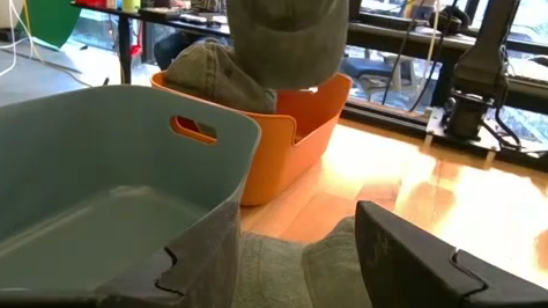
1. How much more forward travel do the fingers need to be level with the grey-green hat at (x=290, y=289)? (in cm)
approx. 10.0 cm
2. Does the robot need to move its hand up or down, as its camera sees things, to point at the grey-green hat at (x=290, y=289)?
down
